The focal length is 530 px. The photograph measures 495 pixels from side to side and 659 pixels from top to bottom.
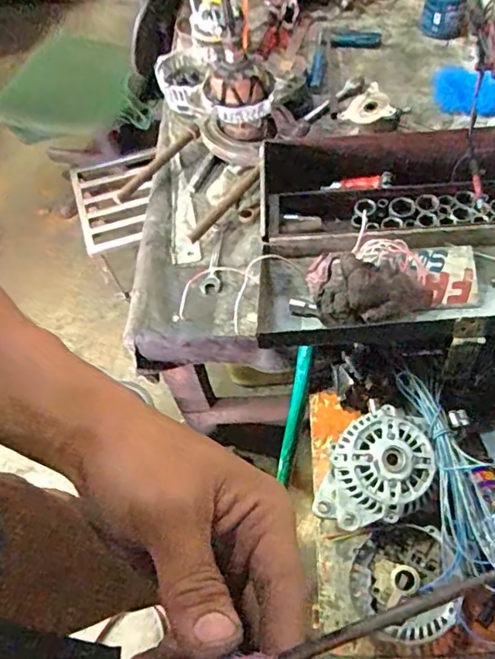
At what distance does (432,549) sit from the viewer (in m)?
0.639

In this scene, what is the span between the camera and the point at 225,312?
0.859 metres

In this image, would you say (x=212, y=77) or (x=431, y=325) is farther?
(x=212, y=77)

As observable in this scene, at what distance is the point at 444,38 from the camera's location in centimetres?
120.3

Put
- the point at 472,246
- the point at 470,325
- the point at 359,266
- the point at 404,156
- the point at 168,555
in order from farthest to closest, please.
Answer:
the point at 404,156 → the point at 472,246 → the point at 359,266 → the point at 470,325 → the point at 168,555

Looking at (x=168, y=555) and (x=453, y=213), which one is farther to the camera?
(x=453, y=213)

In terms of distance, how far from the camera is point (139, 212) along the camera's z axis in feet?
4.951

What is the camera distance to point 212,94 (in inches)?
38.61

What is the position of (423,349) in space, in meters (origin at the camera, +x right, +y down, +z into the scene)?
(0.220, 0.025, 0.635)

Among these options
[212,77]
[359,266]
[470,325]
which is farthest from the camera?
[212,77]

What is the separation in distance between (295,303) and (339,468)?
0.238 m

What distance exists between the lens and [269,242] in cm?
77.0

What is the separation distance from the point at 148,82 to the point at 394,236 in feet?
3.717

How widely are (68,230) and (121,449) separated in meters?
1.886

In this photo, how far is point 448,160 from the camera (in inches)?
32.29

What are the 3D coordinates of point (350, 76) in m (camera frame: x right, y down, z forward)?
(0.232, -0.554, 1.180)

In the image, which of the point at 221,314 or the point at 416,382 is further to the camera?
the point at 221,314

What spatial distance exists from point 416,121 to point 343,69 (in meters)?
0.252

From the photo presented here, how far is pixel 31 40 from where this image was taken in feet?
7.972

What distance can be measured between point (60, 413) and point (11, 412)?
1.47 inches

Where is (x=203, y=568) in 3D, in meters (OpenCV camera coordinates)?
(-0.017, 0.093, 0.203)

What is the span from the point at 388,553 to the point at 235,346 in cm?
38.7

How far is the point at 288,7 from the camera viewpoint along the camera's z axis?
125.7 centimetres
